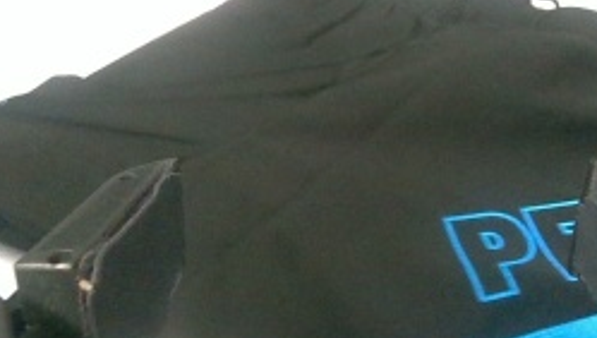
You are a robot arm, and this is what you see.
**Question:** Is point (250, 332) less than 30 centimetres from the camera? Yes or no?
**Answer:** Yes.

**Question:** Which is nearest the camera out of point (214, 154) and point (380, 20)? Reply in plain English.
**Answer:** Point (214, 154) is closer.

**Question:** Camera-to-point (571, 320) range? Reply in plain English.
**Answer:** Estimated at 17.9 centimetres.

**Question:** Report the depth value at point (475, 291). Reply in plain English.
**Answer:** That's 19.3 centimetres.

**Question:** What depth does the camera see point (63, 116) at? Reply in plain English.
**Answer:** 30.1 centimetres.

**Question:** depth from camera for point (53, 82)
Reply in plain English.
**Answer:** 32.0 centimetres.

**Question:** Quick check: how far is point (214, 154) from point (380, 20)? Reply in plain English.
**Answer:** 13.0 centimetres

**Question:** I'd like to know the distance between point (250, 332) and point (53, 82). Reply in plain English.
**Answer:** Best guess: 21.2 centimetres.

